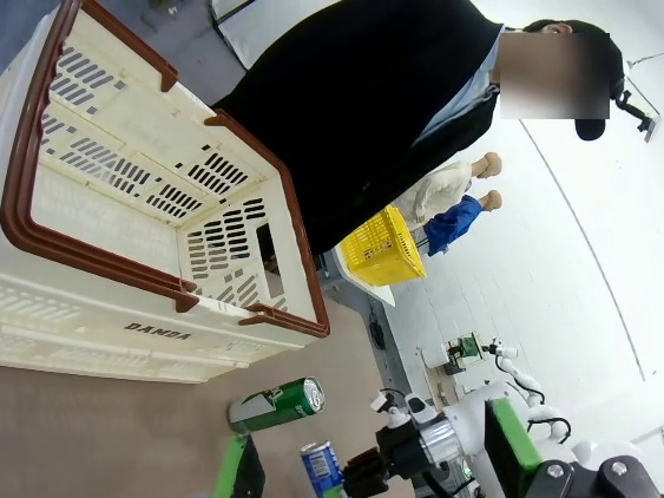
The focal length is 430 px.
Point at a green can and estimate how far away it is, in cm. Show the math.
Pixel: (295, 400)
Edges: (270, 389), (281, 423)
Size in pixels = √((281 - 270)² + (423 - 389)²) = 36 px
Actual size ≈ 4.9 cm
Depth = focal length × actual size / size in pixels = 430 × 4.9 / 36 = 58.5 cm
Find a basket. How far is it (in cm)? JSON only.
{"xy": [130, 209], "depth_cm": 53.3}
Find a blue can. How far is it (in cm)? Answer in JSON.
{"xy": [319, 457], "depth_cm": 63.2}
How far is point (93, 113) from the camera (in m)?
0.37
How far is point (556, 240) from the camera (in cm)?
414.5
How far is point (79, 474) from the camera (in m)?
0.32
